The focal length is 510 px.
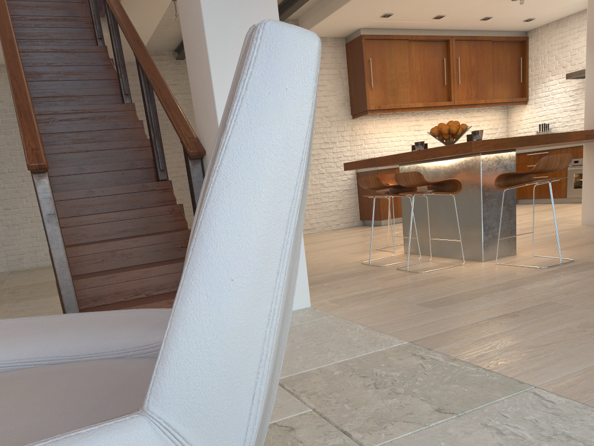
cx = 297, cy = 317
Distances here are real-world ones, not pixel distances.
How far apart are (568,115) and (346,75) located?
370 centimetres

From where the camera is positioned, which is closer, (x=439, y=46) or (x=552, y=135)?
(x=552, y=135)

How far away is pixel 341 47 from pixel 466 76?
2.16 m

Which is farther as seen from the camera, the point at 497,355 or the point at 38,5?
the point at 38,5

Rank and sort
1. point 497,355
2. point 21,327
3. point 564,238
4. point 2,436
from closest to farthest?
point 2,436 → point 21,327 → point 497,355 → point 564,238

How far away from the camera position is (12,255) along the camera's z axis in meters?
7.59

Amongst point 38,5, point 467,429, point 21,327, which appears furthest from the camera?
point 38,5

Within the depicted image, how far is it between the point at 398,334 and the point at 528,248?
258cm

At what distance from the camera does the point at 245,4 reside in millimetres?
2763

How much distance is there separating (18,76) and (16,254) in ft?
16.3

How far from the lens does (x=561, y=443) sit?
140 cm

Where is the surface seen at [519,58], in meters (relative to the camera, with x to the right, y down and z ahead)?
(3.80, -4.41, 8.64)

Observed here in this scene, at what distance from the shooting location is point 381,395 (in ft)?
6.05

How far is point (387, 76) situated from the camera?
7.56 meters

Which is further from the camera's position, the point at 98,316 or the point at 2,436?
the point at 98,316

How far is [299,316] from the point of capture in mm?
3064

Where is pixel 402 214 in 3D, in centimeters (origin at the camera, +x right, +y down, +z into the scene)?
(102, -99, 486)

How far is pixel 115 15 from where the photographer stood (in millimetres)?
4239

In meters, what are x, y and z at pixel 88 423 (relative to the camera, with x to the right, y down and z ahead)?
(-0.35, 0.18, 0.85)

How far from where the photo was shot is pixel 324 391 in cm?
194

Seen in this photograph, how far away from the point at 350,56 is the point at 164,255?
5.51m

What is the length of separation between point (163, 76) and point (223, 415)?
8.61m

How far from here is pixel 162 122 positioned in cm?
373
